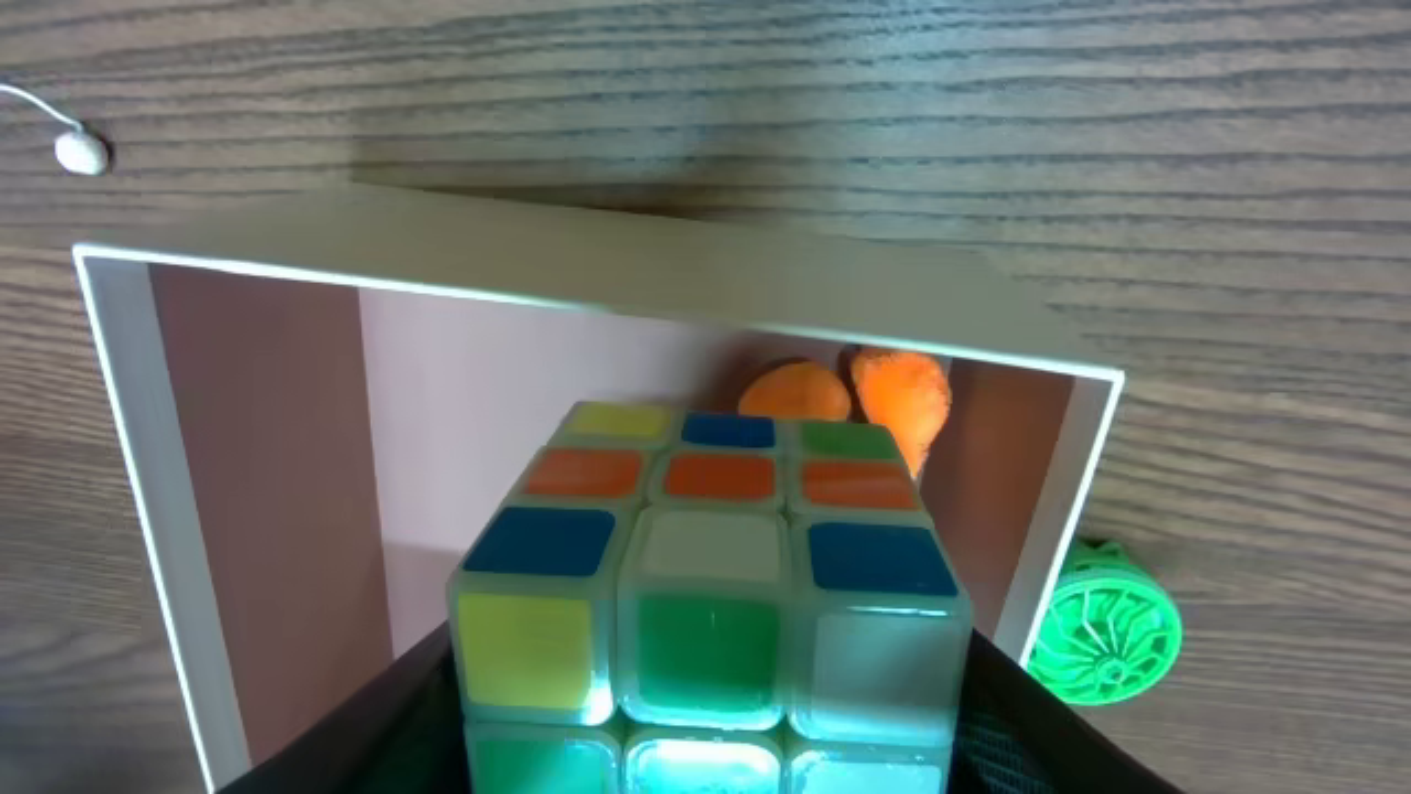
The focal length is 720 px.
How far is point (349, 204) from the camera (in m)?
0.187
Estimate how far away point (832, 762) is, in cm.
7.5
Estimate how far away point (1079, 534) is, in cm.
23.7
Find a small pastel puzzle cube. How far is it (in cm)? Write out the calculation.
Location: (532, 583)
Endpoints: (525, 721), (545, 508)
Size in the image = √((545 − 525)² + (721 − 508)²) = 214 px
True size ≈ 2.3 cm
Depth = focal length × true size / size in the image = 720 × 2.3 / 214 = 7.7 cm
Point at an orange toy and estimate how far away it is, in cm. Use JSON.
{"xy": [898, 376], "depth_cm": 19.1}
